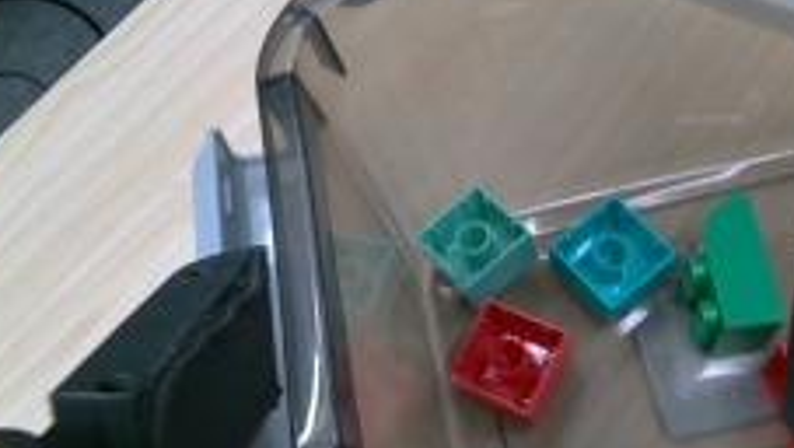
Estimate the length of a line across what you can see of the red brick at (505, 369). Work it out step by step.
Real size ≈ 3.3 cm
Edge pixels: (489, 402), (533, 315)
Apparent size = √((533 - 489)² + (402 - 315)²) = 97 px
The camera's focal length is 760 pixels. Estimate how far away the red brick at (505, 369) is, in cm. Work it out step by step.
Depth = focal length · real size / apparent size = 760 · 3.3 / 97 = 25.9 cm
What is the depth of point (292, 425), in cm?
15.3
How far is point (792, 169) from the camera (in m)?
0.30
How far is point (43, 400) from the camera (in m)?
0.30
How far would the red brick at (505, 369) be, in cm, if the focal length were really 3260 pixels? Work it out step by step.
Depth = focal length · real size / apparent size = 3260 · 3.3 / 97 = 110.9 cm
